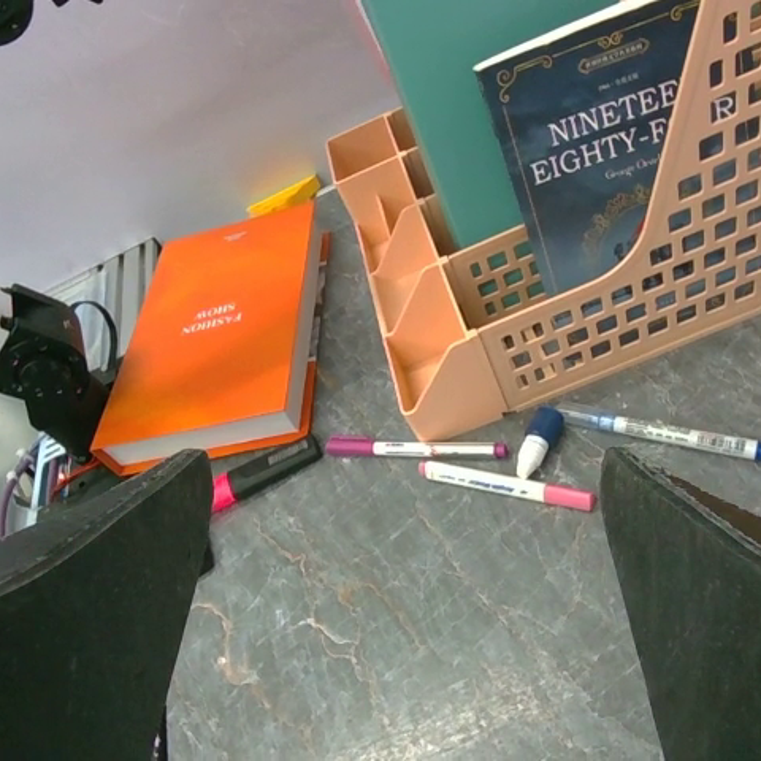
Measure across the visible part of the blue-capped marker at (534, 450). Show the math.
Real span ≈ 5.4 cm
Opposite edges: (520, 478), (555, 409)
Span in pixels = √((555 - 520)² + (478 - 409)²) = 77 px
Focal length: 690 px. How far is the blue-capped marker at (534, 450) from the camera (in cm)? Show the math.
Depth = focal length × real span / span in pixels = 690 × 5.4 / 77 = 48.4 cm
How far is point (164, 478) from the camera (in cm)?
12.1
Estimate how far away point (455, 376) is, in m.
0.456
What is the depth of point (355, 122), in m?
0.812
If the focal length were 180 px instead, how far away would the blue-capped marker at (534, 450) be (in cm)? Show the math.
Depth = focal length × real span / span in pixels = 180 × 5.4 / 77 = 12.6 cm
